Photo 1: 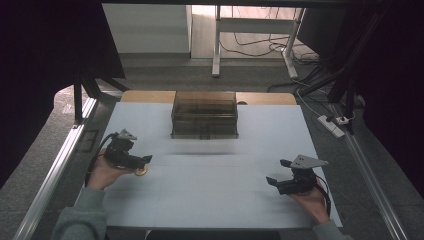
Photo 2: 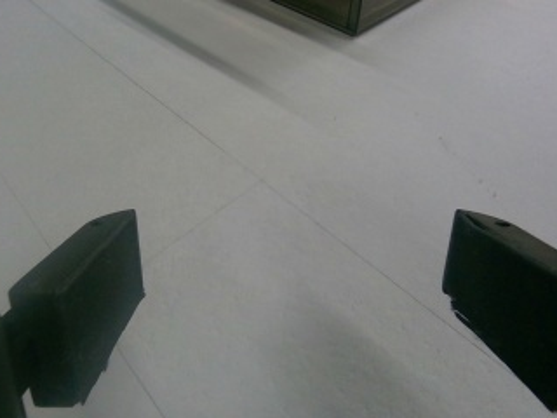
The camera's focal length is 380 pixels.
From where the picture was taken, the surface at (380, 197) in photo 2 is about 18.1 centimeters away.
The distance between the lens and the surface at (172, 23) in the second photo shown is 28.2 centimeters.
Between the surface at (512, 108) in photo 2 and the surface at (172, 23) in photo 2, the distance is 23.7 centimeters.
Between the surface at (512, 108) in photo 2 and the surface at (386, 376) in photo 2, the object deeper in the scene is the surface at (512, 108) in photo 2.
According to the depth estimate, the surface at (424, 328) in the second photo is 14.3 centimeters from the camera.
